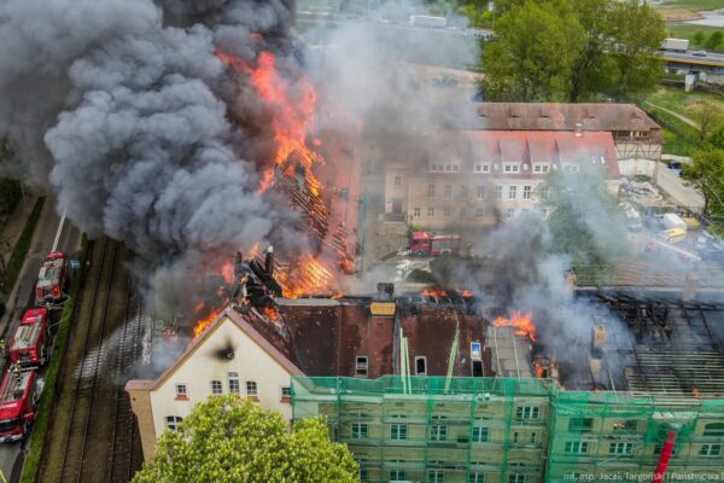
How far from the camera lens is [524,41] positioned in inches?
2963

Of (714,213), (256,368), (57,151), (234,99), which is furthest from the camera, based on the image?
(714,213)

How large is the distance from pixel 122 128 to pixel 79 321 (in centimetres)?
1352

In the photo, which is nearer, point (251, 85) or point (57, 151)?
point (57, 151)

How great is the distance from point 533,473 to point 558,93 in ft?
172

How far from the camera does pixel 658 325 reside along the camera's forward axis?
30.7m

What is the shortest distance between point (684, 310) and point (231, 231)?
1897 cm

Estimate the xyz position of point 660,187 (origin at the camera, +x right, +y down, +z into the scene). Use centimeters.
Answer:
(2490, -448, 6562)

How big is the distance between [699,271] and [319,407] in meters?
21.9

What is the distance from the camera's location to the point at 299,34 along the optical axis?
63.4 meters

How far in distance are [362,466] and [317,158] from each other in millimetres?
26041

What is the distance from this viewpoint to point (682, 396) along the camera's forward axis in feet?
91.1

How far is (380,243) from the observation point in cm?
5522

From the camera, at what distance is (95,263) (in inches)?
1976

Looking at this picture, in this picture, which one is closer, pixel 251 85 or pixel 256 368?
pixel 256 368

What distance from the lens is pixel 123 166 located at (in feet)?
122

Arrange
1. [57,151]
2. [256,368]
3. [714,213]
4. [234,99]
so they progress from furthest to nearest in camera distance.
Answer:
[714,213], [234,99], [57,151], [256,368]

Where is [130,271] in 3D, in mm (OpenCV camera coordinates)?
(-14173, 1813, 48281)

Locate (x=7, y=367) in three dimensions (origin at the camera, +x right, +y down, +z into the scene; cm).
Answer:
(-1856, 661, 4125)

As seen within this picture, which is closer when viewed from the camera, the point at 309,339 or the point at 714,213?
the point at 309,339

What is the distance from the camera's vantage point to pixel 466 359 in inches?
1152

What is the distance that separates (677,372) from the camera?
2916cm

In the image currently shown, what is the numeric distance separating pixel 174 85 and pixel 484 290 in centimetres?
1852
